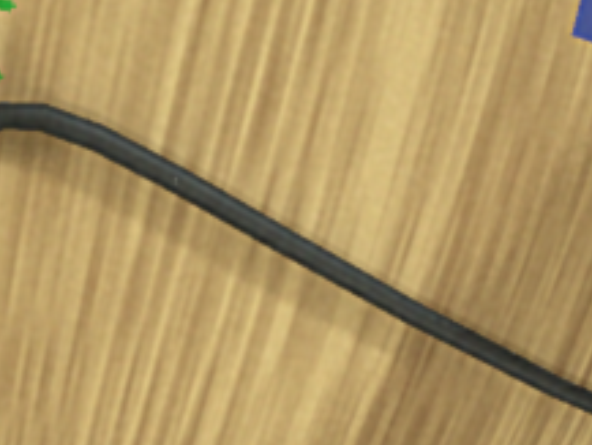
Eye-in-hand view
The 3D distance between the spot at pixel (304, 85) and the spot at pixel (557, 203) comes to 0.064 m.
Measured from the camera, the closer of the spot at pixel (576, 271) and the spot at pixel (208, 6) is the spot at pixel (208, 6).
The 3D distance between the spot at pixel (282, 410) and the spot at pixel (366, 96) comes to 0.070 m.
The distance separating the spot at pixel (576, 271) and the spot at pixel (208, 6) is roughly 0.102 m.
